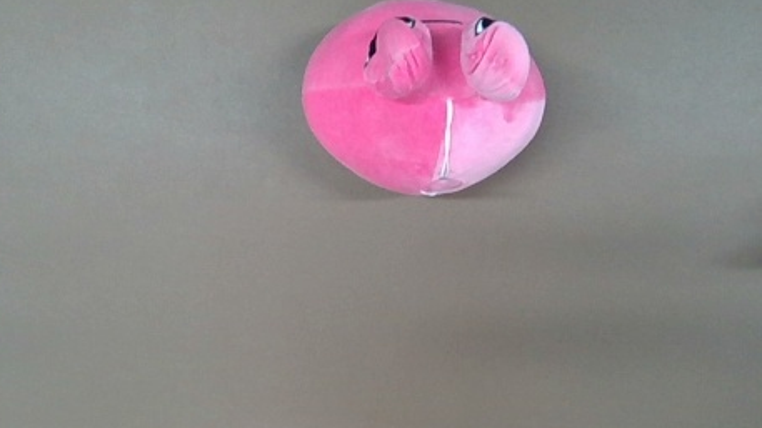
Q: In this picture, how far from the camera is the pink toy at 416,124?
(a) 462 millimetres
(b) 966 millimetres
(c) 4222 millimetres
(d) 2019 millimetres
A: a
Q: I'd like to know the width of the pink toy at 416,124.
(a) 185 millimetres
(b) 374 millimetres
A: a
